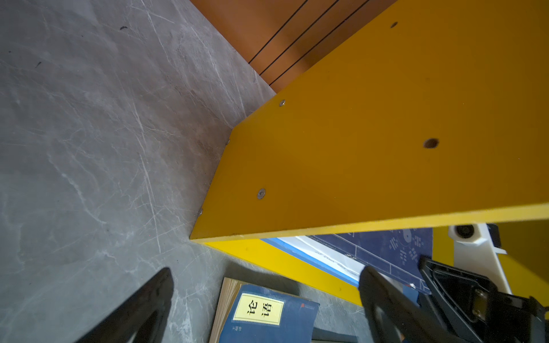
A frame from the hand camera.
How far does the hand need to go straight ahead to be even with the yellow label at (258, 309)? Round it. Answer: 10 centimeters
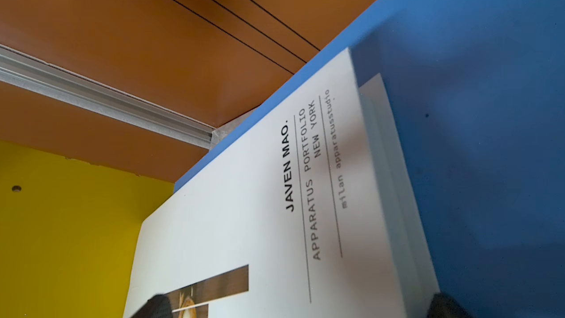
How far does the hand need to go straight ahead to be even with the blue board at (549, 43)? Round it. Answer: 4 centimeters
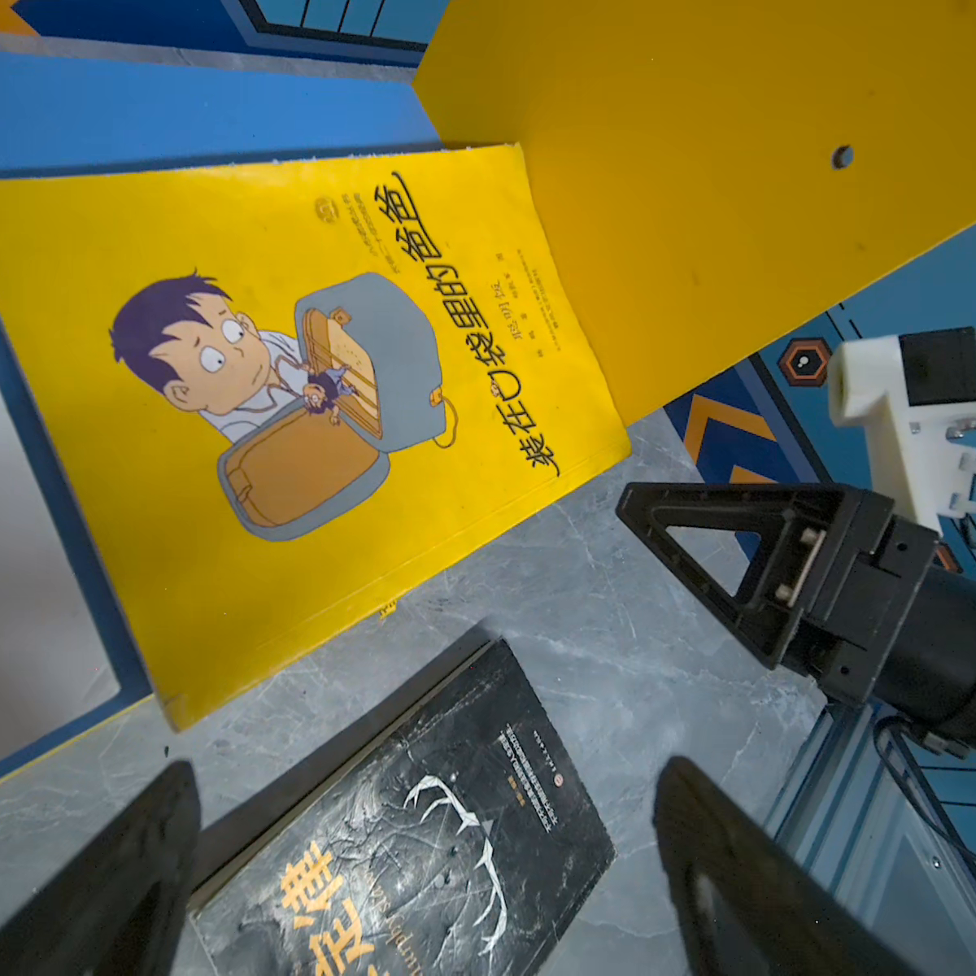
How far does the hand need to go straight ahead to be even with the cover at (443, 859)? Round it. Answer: 12 centimeters
